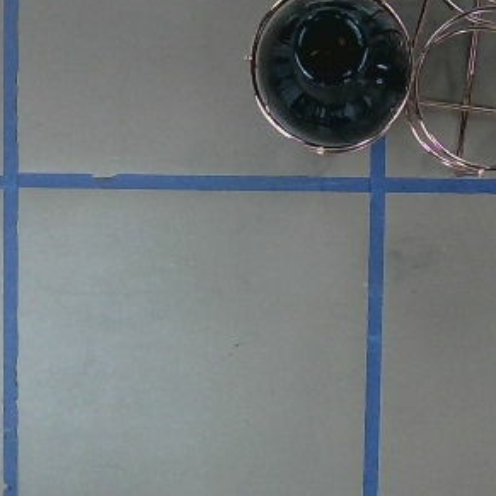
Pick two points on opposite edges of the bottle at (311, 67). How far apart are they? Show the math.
Real size ≈ 7.8 cm
Edge pixels: (251, 67), (409, 67)
Apparent size = 409 − 251 = 158 px
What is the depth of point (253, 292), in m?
0.53
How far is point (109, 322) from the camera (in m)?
0.53
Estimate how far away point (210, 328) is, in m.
0.53
